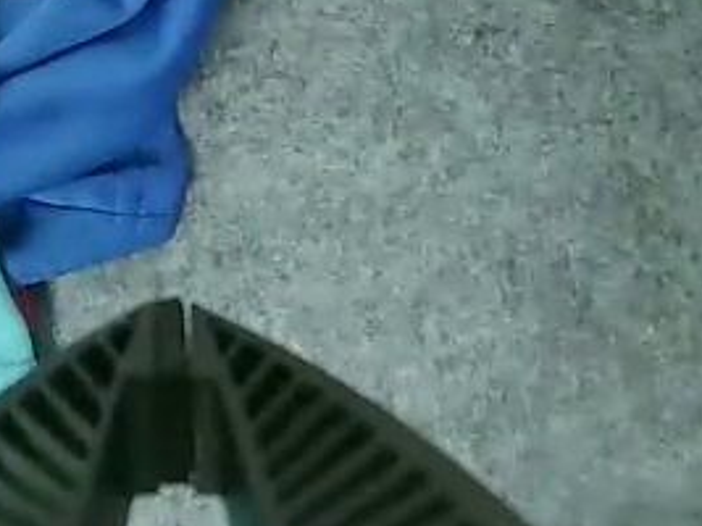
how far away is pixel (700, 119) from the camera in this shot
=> 301 mm
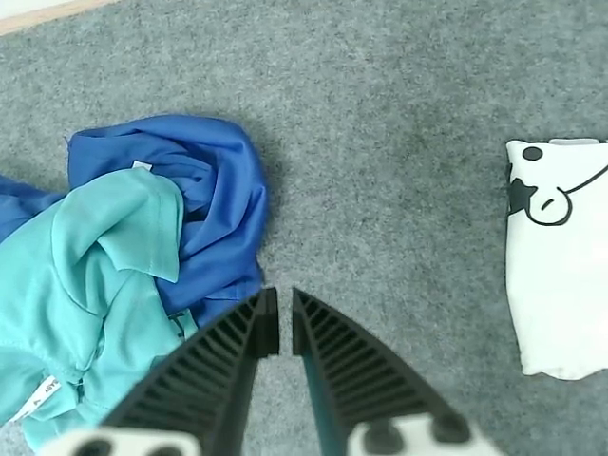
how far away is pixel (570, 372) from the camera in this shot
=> 262 mm
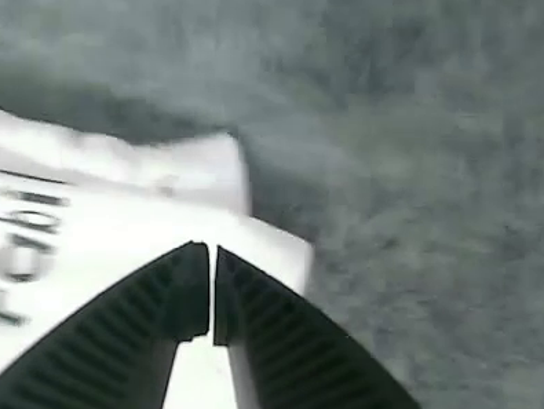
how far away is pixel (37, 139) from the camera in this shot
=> 156 mm
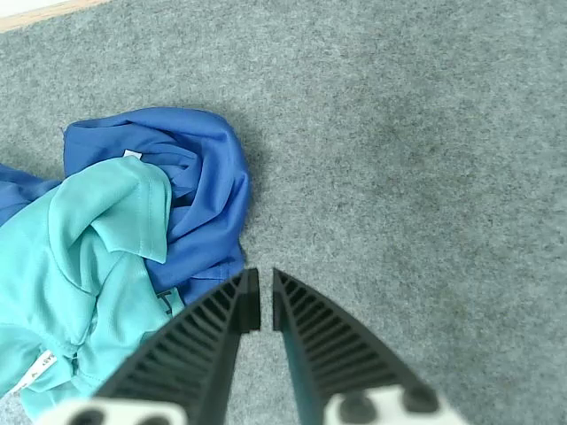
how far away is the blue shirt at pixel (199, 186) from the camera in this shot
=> 276 mm
